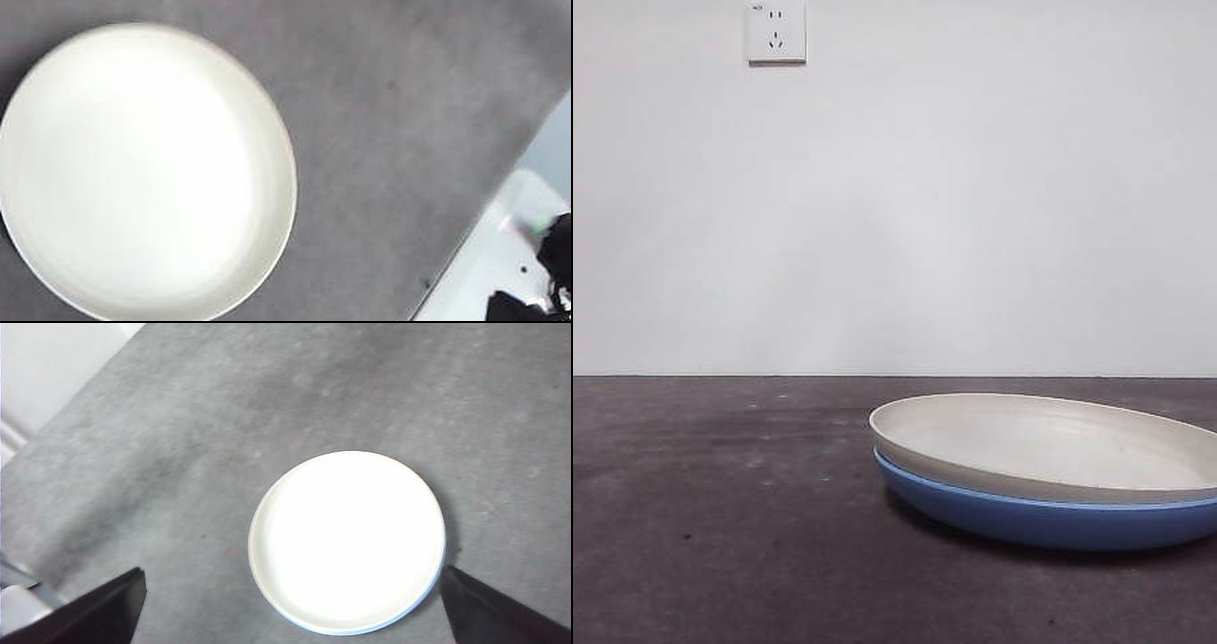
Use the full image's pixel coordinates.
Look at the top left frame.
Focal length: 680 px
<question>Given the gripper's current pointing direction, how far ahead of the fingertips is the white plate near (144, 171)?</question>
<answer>0.329 m</answer>
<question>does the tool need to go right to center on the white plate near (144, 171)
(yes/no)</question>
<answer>no</answer>
